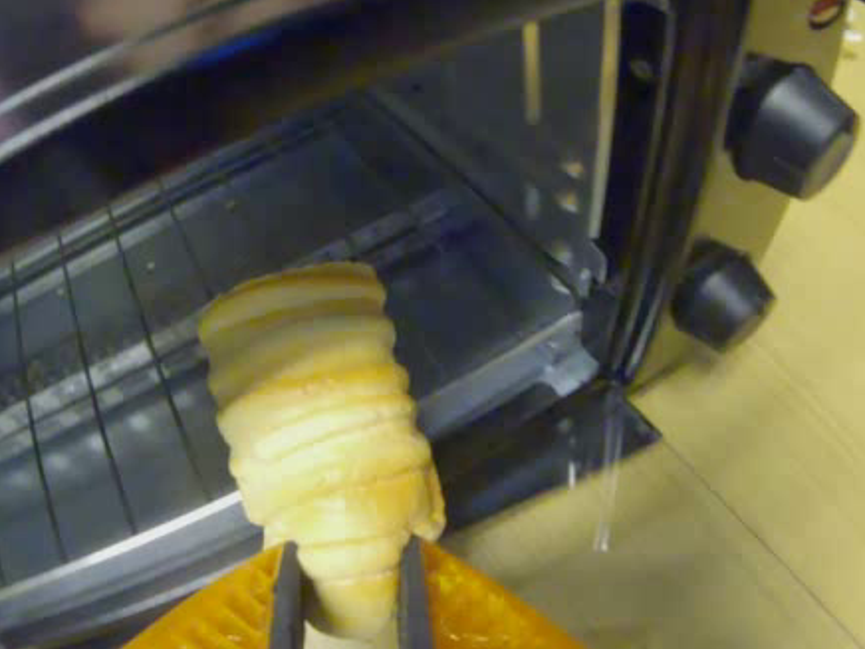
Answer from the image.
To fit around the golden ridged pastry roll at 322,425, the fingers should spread 4.6 centimeters.
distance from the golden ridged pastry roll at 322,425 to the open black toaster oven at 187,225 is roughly 17.8 centimeters
